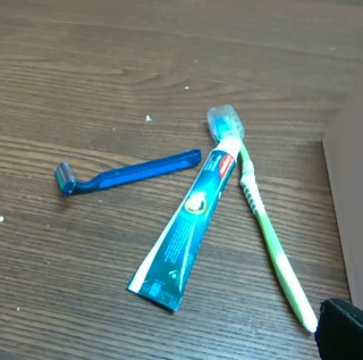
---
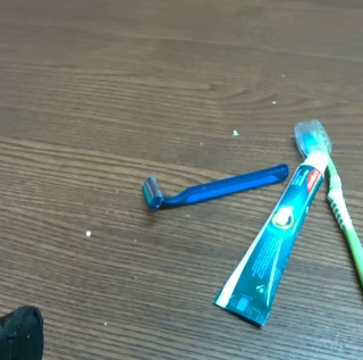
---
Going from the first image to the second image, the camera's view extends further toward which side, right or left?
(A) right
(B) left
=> B
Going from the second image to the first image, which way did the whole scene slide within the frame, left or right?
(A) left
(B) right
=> A
